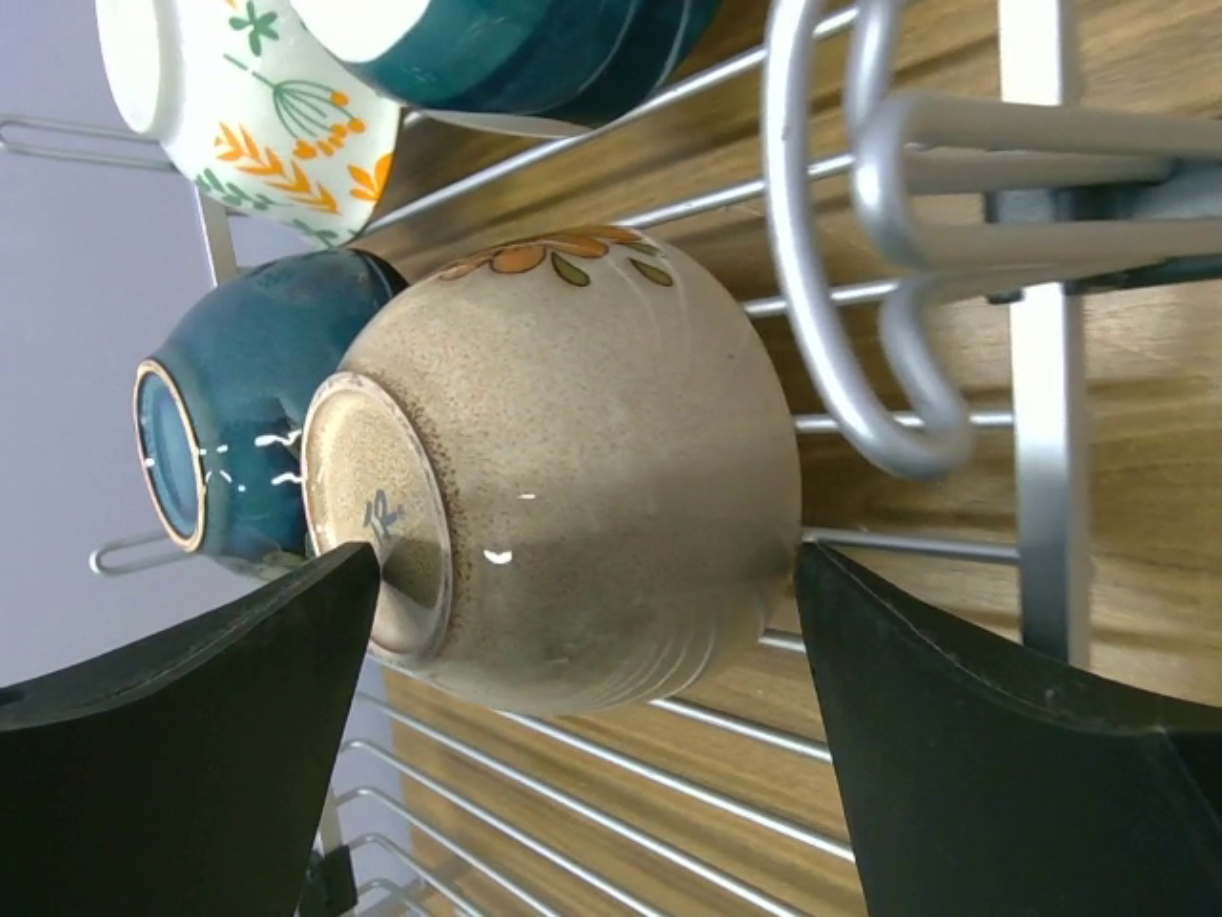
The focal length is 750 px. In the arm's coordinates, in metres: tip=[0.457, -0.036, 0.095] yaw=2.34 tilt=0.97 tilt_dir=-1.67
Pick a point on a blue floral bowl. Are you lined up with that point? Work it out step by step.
Blue floral bowl: at (503, 65)
Going straight down, the gripper lands at: (583, 561)
Offset right in the picture ≈ -0.014 m
Offset up in the picture ≈ 0.095 m
Picture right, in the arm's axes = (cos(yaw), sin(yaw)) = (cos(2.34), sin(2.34)) = (-0.696, 0.718)
Picture up, in the arm's axes = (-sin(yaw), cos(yaw)) = (-0.718, -0.696)
Move = offset right * picture right + offset up * picture up = -0.014 * (-0.696, 0.718) + 0.095 * (-0.718, -0.696) = (-0.058, -0.076) m
New position = tip + move = (0.457, -0.036) + (-0.058, -0.076) = (0.399, -0.112) m
Length of the move = sqrt((-0.058)^2 + (-0.076)^2) = 0.096 m
Lined up (within 0.02 m)? 0.096 >= 0.02, so no
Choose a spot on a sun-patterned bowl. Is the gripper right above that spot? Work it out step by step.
Sun-patterned bowl: at (222, 81)
Going straight down, the gripper lands at: (583, 561)
Offset right in the picture ≈ -0.133 m
Offset up in the picture ≈ 0.115 m
Picture right, in the arm's axes = (cos(yaw), sin(yaw)) = (cos(2.34), sin(2.34)) = (-0.696, 0.718)
Picture up, in the arm's axes = (-sin(yaw), cos(yaw)) = (-0.718, -0.696)
Move = offset right * picture right + offset up * picture up = -0.133 * (-0.696, 0.718) + 0.115 * (-0.718, -0.696) = (0.010, -0.176) m
New position = tip + move = (0.457, -0.036) + (0.010, -0.176) = (0.467, -0.212) m
Length of the move = sqrt(0.010^2 + (-0.176)^2) = 0.176 m
Lined up (within 0.02 m)? 0.176 >= 0.02, so no
